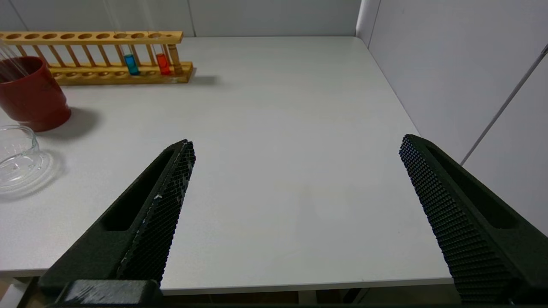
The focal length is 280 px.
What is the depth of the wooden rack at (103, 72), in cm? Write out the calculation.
Actual size ≈ 9.5 cm
Edge pixels: (96, 32), (96, 84)
Size in pixels = 84 - 32 = 52 px
Depth = focal length · actual size / size in pixels = 280 · 9.5 / 52 = 51.2 cm
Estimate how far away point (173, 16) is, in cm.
65.1
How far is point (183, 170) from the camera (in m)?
0.111
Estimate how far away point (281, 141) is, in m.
0.419
